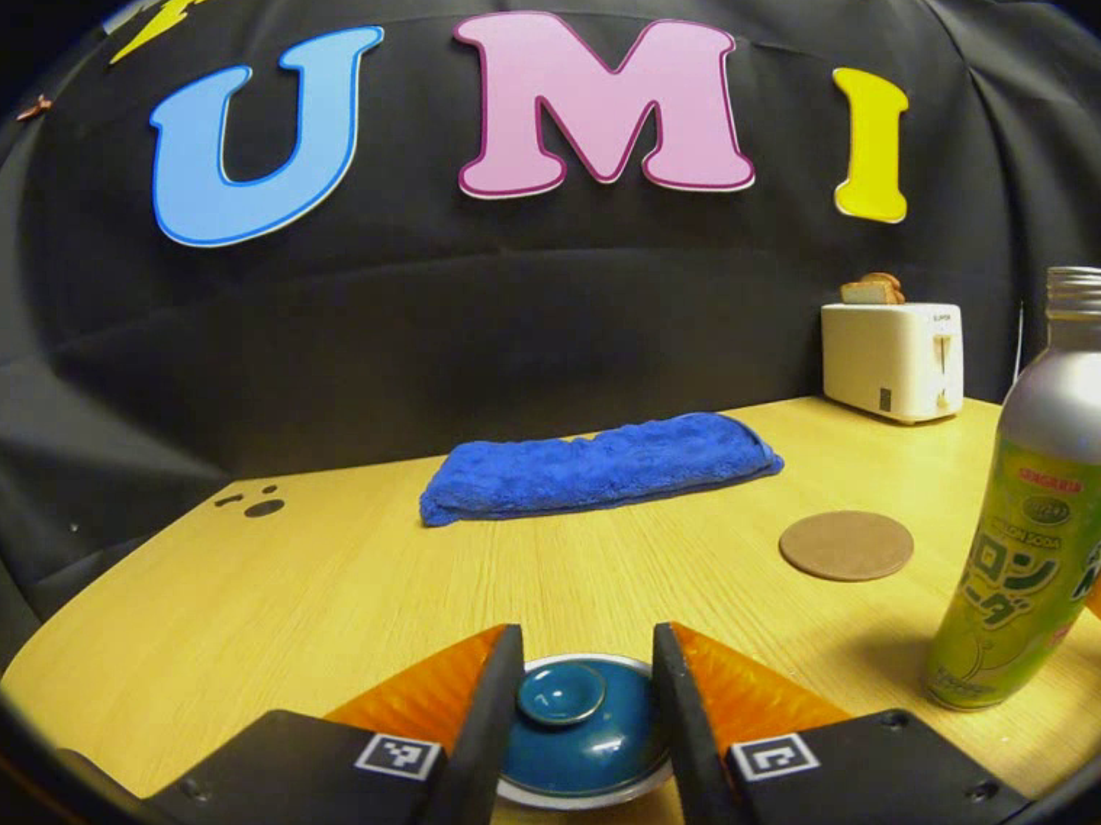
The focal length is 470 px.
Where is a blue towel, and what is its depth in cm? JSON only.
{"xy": [697, 451], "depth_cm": 48.7}
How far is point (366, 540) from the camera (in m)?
0.40
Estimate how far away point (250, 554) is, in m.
0.35
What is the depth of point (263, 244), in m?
0.42
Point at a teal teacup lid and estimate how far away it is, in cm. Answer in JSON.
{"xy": [586, 748], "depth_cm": 9.8}
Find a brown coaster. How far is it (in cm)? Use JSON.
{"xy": [844, 545], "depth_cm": 27.8}
